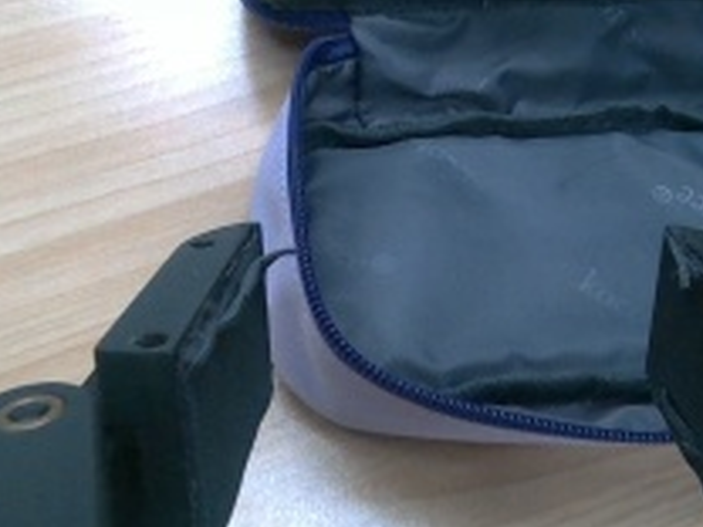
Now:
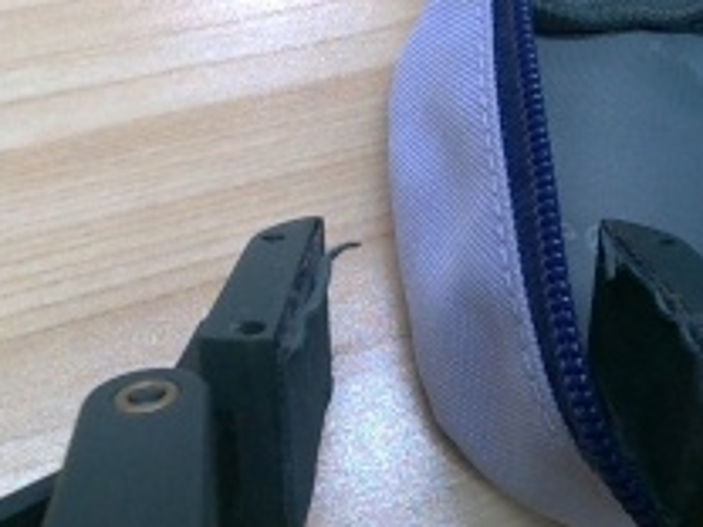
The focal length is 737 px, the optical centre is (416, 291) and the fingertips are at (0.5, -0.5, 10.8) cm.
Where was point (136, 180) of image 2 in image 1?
[95, 265]
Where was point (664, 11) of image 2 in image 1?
[428, 125]
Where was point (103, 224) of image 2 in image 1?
[74, 294]
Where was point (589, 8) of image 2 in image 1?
[379, 128]
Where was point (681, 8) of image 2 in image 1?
[440, 122]
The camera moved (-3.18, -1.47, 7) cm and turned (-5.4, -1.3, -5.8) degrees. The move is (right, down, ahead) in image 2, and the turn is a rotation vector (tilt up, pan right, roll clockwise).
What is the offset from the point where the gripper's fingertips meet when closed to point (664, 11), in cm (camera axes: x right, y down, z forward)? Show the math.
Same point in image 1: (428, 125)
Lens distortion: small
With the camera's turn undone = (428, 125) rotated by (5.4, 1.3, 5.8) degrees = (466, 53)
Shift in x = 466 - 664 = -198 px
Pixels from centre = 466 - 416 = 50 px
Depth = (focal length * move right - pixels from centre * move ahead) / shift = (737 * (-3.18) - 50 * 7) / (-198) = (-2343.66 - 350) / (-198) = -2693.66 / (-198) = 13.6 cm
Right of the camera = (x - centre x) * depth / focal length = (664 - 416) * 13.6 / 737 = 4.6 cm
Down from the camera = (y - centre y) * depth / focal length = (11 - 291) * 13.6 / 737 = -5.2 cm
Offset = (right, down, depth) - fingertips = (4.6, -5.2, 13.6) - (0.5, -0.5, 10.8) = (4.1, -4.7, 2.8) cm
If I closed now, would that point be between the fingertips? no
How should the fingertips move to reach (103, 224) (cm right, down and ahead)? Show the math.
Same point in image 1: (74, 294)
Lens distortion: small
With the camera's turn undone = (74, 294) rotated by (5.4, 1.3, 5.8) degrees = (97, 191)
Shift in y = 191 - 224 = -33 px
Pixels from centre = 191 - 291 = -100 px
Depth = (focal length * move down - pixels from centre * move ahead) / shift = (737 * (-1.47) - (-100) * 7) / (-33) = (-1083.39 - (-700)) / (-33) = -383.39 / (-33) = 11.6 cm
Right of the camera = (x - centre x) * depth / focal length = (103 - 416) * 11.6 / 737 = -4.9 cm
Down from the camera = (y - centre y) * depth / focal length = (224 - 291) * 11.6 / 737 = -1.1 cm
Offset = (right, down, depth) - fingertips = (-4.9, -1.1, 11.6) - (0.5, -0.5, 10.8) = (-5.4, -0.6, 0.8) cm
If I closed now, would that point be between the fingertips? no
